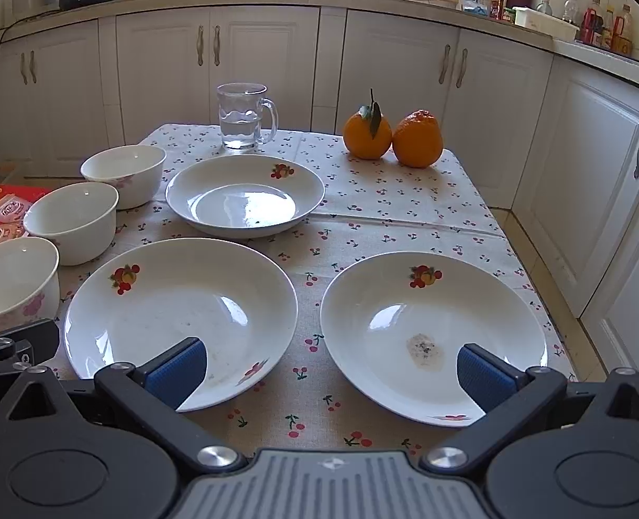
Which is more close to camera, the point at (404, 35) or the point at (110, 119)? Answer in a sentence.
The point at (404, 35) is closer.
Which is more close to camera, the point at (607, 41) or the point at (17, 338)? Answer in a sentence.
The point at (17, 338) is closer.
Which is more close to camera, the point at (489, 107) or the point at (108, 239)? Answer in a sentence.
The point at (108, 239) is closer.
camera to the point at (86, 113) distance pls
Tell me briefly.
1301 millimetres.
What is the true 3D distance from the point at (17, 338) to the point at (404, 35)? Answer in a sentence.
They're about 1317 millimetres apart.
